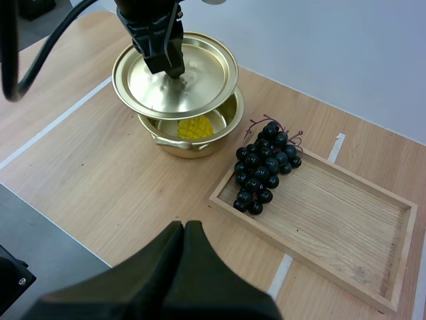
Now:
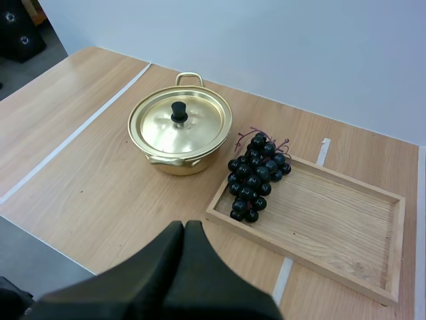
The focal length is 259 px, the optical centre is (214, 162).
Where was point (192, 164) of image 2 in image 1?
[199, 148]
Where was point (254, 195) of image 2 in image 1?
[261, 186]
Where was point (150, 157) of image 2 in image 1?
[156, 137]
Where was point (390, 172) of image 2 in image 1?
[404, 176]
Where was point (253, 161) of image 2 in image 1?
[263, 151]
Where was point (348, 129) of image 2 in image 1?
[365, 126]
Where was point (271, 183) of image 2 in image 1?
[279, 176]
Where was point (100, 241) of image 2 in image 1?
[98, 218]
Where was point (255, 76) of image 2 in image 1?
[273, 59]
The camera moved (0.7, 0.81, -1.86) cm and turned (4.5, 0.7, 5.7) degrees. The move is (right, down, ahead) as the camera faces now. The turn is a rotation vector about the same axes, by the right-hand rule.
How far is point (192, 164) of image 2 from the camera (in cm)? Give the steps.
Match in image 1: (199, 148)
Lens distortion: small
With the camera's turn undone = (199, 148) rotated by (-4.5, -0.7, -5.7) degrees = (196, 170)
Parallax in y = 170 - 164 = 6 px, too small to triangulate
Estimated depth ≈ 38.9 cm
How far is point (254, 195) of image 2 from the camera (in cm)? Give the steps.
Match in image 1: (261, 186)
Lens distortion: small
With the camera's turn undone = (261, 186) rotated by (-4.5, -0.7, -5.7) degrees = (261, 202)
Parallax in x = 261 - 254 = 7 px, too small to triangulate
Estimated depth ≈ 36.3 cm
